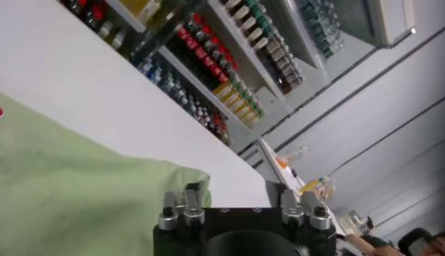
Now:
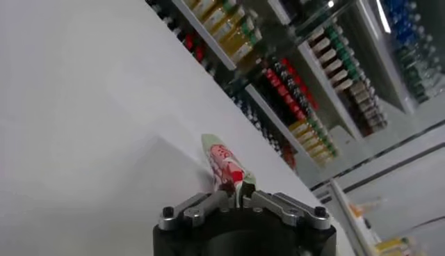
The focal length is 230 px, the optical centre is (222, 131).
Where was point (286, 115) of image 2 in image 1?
[208, 78]
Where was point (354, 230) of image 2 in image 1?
[280, 181]
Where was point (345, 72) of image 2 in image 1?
[260, 29]
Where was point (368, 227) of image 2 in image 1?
[295, 176]
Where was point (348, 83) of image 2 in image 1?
[263, 41]
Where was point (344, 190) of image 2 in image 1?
[273, 148]
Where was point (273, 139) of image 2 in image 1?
[201, 106]
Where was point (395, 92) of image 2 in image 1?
[306, 48]
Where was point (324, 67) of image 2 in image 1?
[239, 25]
